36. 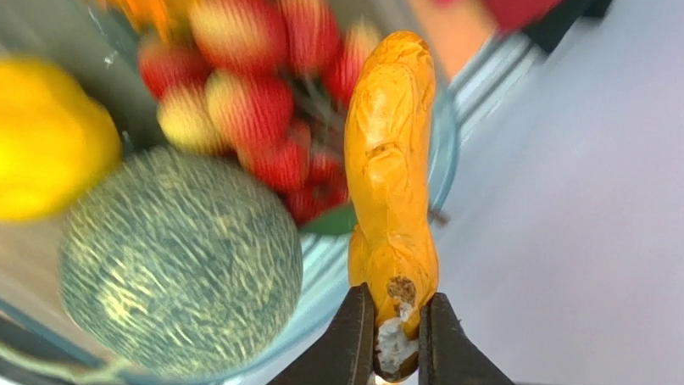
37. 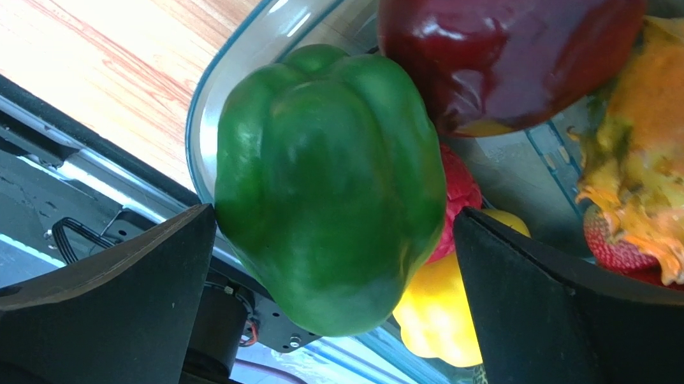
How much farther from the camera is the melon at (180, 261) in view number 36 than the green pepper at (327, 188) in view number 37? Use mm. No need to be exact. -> 126
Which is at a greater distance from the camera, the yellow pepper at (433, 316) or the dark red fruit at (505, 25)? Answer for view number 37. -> yellow pepper
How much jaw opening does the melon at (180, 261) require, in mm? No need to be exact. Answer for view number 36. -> 112
